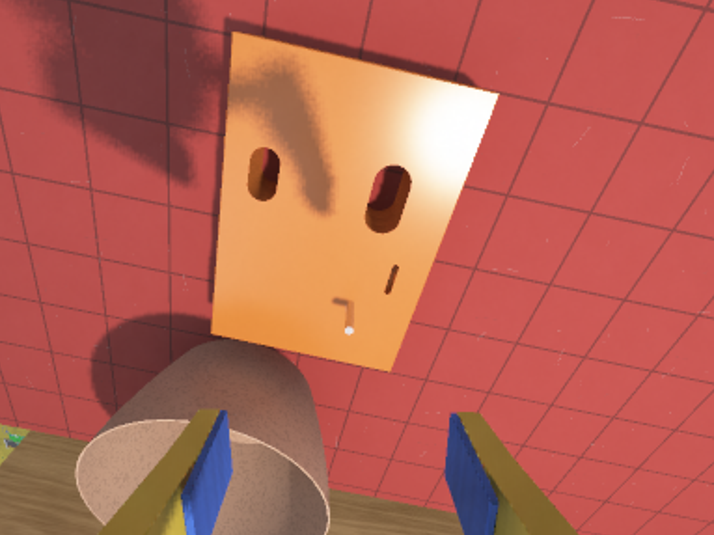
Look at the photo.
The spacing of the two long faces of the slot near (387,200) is 0.02 metres.
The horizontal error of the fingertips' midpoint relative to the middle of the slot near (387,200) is 0.03 metres.
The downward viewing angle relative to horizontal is 62°.
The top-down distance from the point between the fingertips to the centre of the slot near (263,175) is 0.06 metres.
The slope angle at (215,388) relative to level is 79°.
